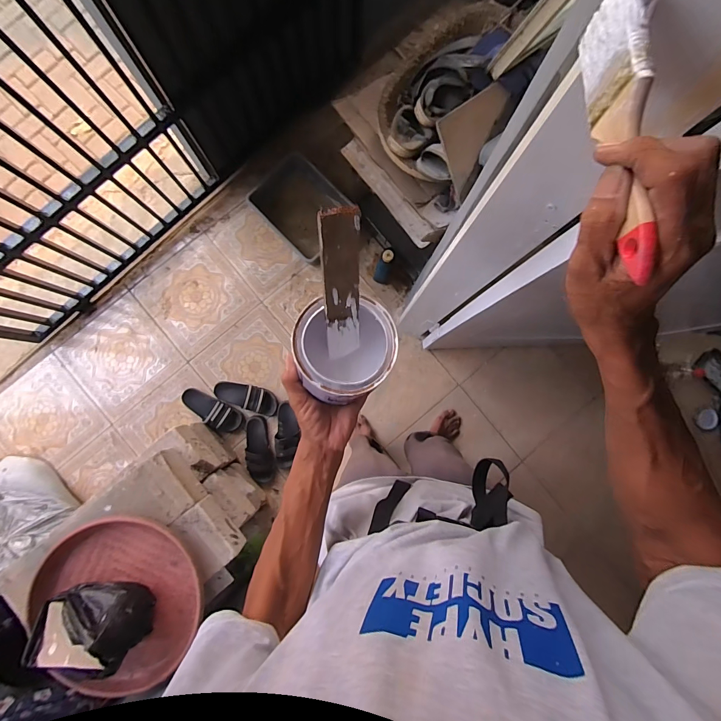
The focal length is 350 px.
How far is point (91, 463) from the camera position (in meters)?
1.48

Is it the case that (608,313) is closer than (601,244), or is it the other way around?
(601,244)

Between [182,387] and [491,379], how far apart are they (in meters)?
1.30

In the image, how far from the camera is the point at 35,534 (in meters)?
1.36

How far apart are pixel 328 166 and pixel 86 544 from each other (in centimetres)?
162.6

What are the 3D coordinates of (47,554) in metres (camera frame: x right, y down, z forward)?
(-0.914, 0.566, 1.028)

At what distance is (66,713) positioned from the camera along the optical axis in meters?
1.11

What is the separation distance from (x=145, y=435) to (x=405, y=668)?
158.3 centimetres

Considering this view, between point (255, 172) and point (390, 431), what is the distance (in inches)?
48.18

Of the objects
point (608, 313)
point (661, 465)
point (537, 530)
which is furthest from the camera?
point (537, 530)

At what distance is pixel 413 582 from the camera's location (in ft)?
1.01

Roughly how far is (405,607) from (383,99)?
3.810ft

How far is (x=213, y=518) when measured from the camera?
1083 millimetres

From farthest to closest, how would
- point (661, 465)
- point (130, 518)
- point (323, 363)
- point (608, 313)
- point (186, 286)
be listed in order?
point (186, 286) > point (130, 518) > point (323, 363) > point (661, 465) > point (608, 313)

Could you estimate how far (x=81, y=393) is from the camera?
1.49 meters

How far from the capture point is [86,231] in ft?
5.34

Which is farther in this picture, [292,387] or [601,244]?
[292,387]

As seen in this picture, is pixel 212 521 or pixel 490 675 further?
pixel 212 521

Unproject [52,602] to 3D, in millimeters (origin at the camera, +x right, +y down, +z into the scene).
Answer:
(-822, 646, 941)

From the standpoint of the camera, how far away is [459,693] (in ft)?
0.65

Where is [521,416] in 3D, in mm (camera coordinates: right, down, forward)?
(664, 230, 1456)

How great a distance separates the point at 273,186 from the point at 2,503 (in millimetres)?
1628

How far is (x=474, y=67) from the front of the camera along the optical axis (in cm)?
85.9
